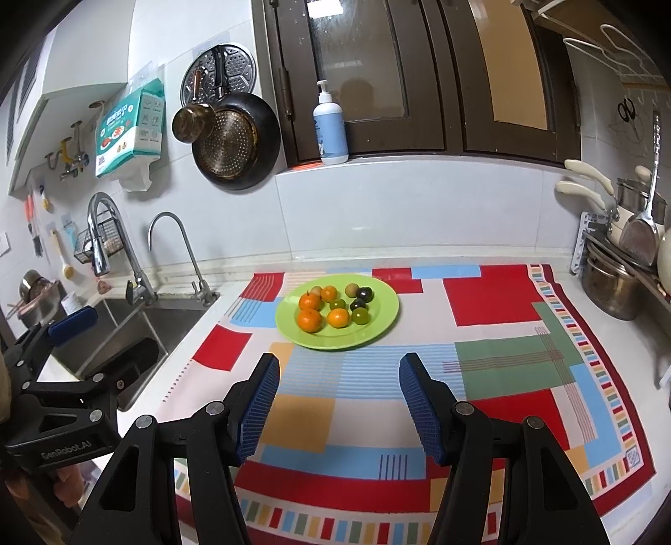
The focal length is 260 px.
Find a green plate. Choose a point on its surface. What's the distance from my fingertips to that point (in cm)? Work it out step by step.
Where the fingertips would meet: at (341, 359), depth ≈ 12.9 cm
Green plate: at (383, 309), depth ≈ 43.9 cm
Forward = object depth - fingertip depth = 43.9 - 12.9 = 31.0 cm
Right of the fingertips ≈ 7.4 cm
Down from the fingertips ≈ 0.0 cm
Distance = sqrt(forward^2 + right^2 + down^2) = sqrt(31.0^2 + 7.4^2 + 0.0^2) = 31.9 cm
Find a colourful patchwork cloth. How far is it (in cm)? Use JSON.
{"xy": [339, 468], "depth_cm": 22.7}
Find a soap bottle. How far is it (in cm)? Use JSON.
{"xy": [329, 123], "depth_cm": 43.3}
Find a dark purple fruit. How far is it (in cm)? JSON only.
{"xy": [364, 294], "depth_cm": 46.9}
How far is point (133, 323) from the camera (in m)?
0.572
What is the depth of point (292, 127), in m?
0.502
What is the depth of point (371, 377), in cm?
33.4
